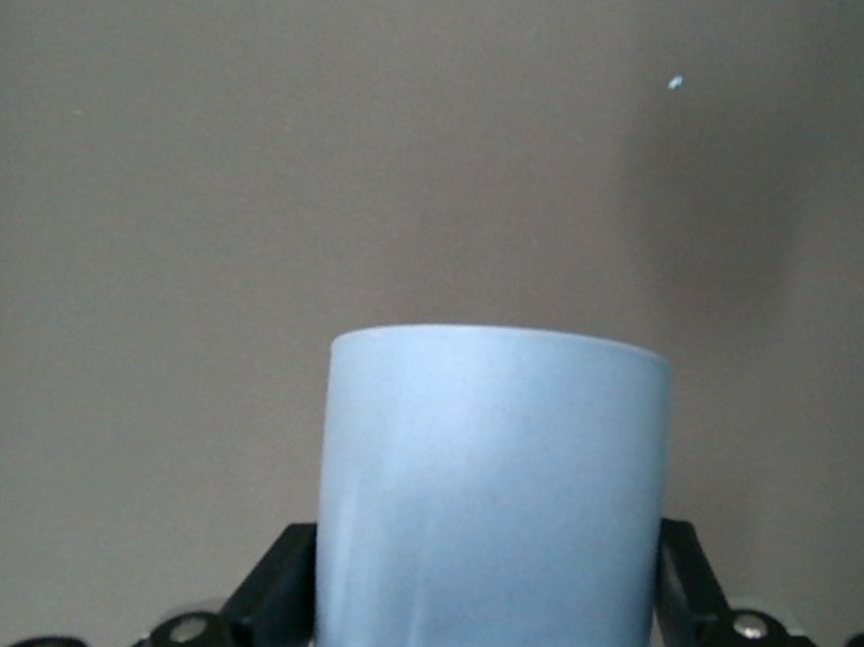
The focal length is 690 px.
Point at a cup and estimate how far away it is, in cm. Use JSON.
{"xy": [494, 454], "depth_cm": 11.7}
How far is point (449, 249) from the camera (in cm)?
38.0
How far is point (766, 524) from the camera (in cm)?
38.6
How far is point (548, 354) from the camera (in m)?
0.119
